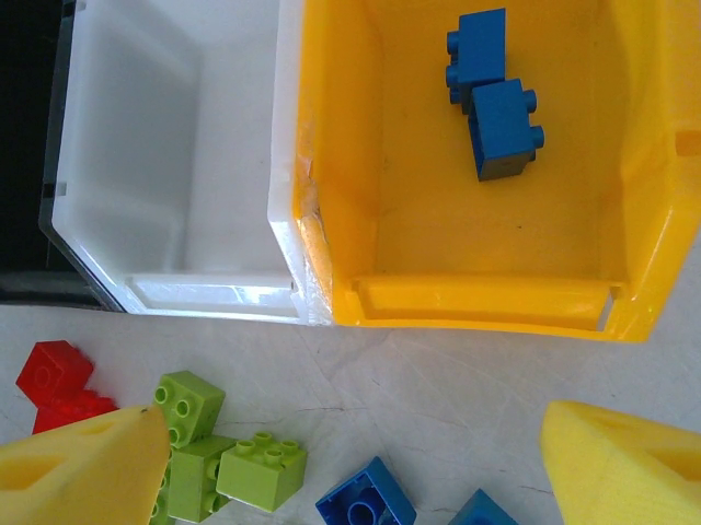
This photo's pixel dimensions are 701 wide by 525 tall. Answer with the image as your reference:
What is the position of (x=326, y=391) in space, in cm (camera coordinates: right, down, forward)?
(-1.0, 6.6, 22.4)

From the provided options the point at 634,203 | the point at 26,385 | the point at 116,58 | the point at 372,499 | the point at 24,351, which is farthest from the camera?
the point at 24,351

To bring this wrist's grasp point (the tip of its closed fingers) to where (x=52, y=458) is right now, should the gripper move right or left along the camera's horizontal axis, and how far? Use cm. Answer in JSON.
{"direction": "left", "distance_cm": 4.9}

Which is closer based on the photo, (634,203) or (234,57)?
(634,203)

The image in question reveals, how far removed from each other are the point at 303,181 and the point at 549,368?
13.5cm

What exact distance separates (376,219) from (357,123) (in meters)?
0.049

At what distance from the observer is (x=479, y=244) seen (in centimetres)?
20.2

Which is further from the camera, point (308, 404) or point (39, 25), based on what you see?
point (39, 25)

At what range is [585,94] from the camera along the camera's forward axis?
193mm

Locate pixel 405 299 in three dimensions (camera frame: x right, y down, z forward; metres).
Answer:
(0.024, 0.014, 0.173)

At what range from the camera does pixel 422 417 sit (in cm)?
20.7

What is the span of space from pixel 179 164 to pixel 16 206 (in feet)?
0.411

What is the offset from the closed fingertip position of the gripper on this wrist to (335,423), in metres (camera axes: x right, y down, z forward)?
(-0.006, 0.047, 0.128)

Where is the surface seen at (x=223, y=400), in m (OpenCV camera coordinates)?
(-0.069, 0.078, 0.245)

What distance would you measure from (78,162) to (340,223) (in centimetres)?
12.6

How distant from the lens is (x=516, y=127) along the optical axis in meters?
0.172

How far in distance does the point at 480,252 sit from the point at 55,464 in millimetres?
177

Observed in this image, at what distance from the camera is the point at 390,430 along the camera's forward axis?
21.1cm

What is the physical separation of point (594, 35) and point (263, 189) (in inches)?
7.03

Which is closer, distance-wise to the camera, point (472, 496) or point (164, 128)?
point (472, 496)

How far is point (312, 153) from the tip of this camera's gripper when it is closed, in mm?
96

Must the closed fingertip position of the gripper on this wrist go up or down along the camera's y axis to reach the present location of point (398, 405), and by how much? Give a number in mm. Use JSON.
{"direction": "down", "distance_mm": 34}

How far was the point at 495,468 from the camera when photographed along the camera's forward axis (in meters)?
0.193

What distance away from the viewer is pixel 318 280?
17.1cm

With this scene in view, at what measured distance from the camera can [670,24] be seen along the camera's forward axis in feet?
0.392

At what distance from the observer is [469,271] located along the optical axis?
0.202m

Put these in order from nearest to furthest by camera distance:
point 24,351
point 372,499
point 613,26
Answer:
point 613,26
point 372,499
point 24,351
